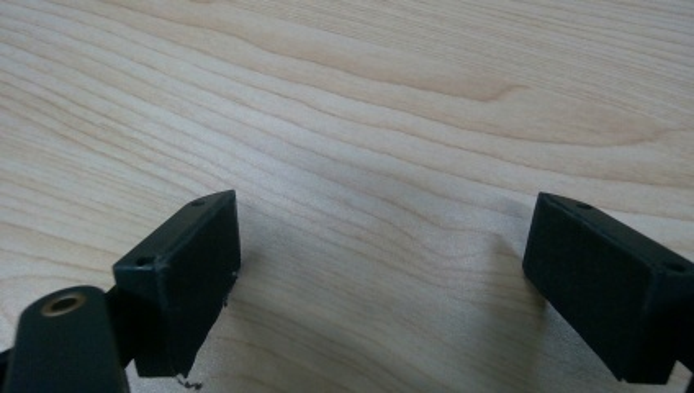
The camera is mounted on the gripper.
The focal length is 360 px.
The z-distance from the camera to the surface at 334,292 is 10 centimeters.
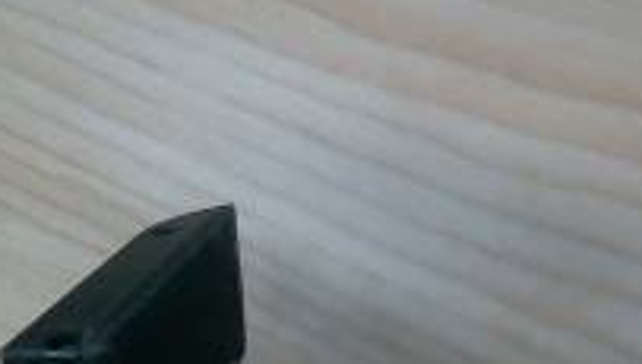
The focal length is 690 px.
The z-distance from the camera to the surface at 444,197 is 13 centimeters.
